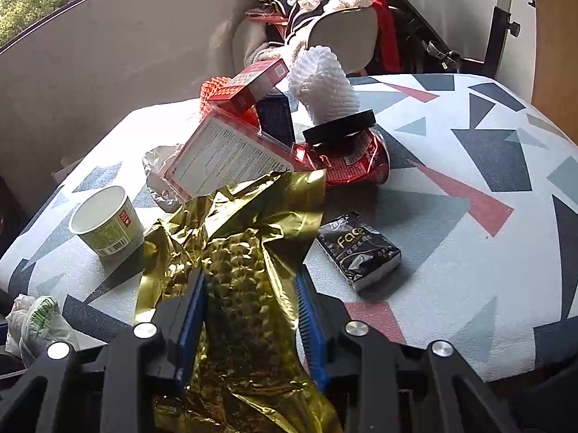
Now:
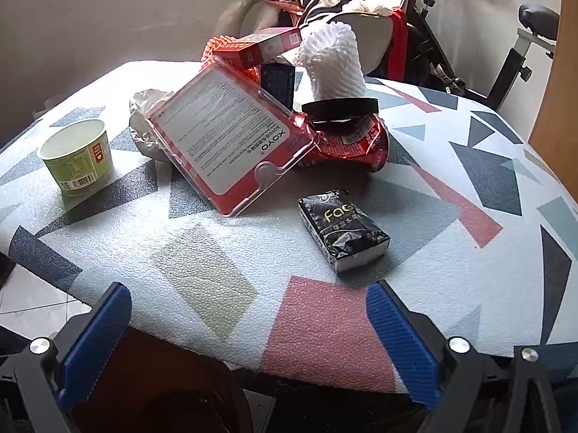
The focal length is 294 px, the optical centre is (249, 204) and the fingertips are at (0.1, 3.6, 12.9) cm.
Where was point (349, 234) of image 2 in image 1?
[361, 257]
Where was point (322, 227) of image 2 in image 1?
[337, 253]
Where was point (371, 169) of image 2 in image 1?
[378, 183]
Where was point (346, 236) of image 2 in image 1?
[359, 258]
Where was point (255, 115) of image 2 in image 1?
[259, 157]
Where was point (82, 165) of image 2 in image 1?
[114, 233]
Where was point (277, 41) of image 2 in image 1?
[264, 78]
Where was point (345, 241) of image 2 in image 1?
[359, 264]
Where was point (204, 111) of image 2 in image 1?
[213, 162]
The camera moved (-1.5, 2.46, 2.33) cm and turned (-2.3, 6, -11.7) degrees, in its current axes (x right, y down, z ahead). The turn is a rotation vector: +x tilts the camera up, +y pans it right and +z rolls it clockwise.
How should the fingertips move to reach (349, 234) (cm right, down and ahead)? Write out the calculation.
Match in image 1: (361, 257)
Lens distortion: too large to triangulate
Depth ≈ 19.4 cm
Right of the camera ≈ 6.9 cm
Down from the camera ≈ 2.1 cm
Offset = (right, down, depth) - fingertips = (6.9, 2.1, 19.4) - (0.1, 3.6, 12.9) = (6.8, -1.5, 6.5) cm
Between the fingers? no
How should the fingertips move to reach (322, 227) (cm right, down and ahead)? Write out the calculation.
Match in image 1: (337, 253)
Lens distortion: small
With the camera's turn undone = (337, 253) rotated by (2.3, -6, 11.7) degrees = (294, 253)
Disparity in x = 294 - 322 = -28 px
Pixels from centre = 294 - 249 = 45 px
Depth = (focal length × move right - pixels from centre × move ahead) / disparity = (294 × (-1.5) - 45 × 2.33) / (-28) = (-441 - 104.85) / (-28) = -545.85 / (-28) = 19.5 cm
Right of the camera ≈ 5.0 cm
Down from the camera ≈ 1.6 cm
Offset = (right, down, depth) - fingertips = (5.0, 1.6, 19.5) - (0.1, 3.6, 12.9) = (4.9, -2.0, 6.6) cm
Between the fingers? no
